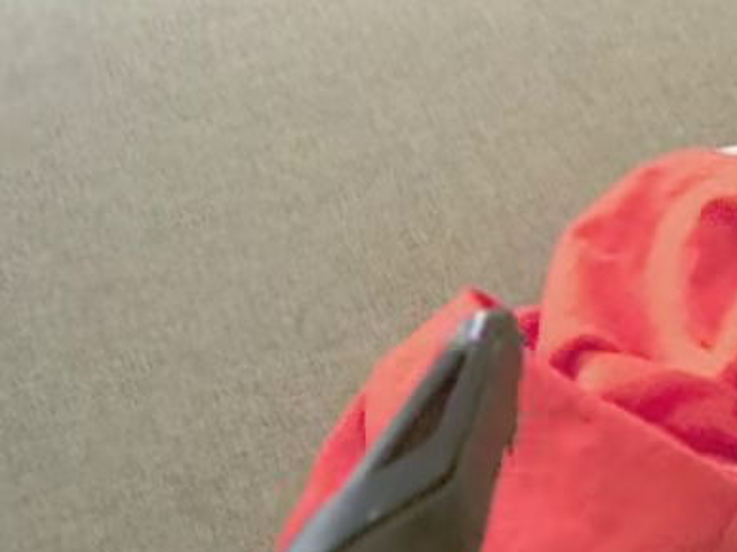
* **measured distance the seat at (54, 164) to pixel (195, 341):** 91 millimetres.
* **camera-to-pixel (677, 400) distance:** 213 millimetres.
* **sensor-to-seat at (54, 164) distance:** 362 millimetres.
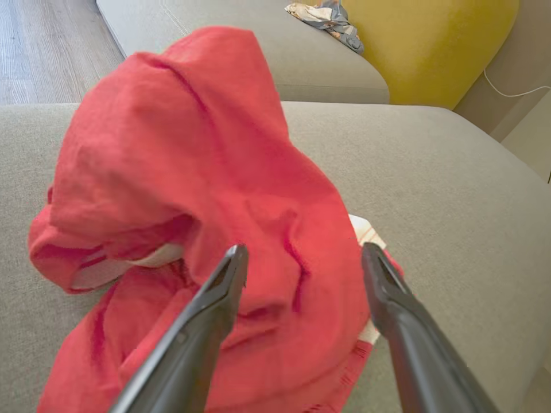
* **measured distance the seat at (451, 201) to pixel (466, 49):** 543 millimetres.
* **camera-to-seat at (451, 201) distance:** 375 millimetres.
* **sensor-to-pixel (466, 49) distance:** 668 millimetres.
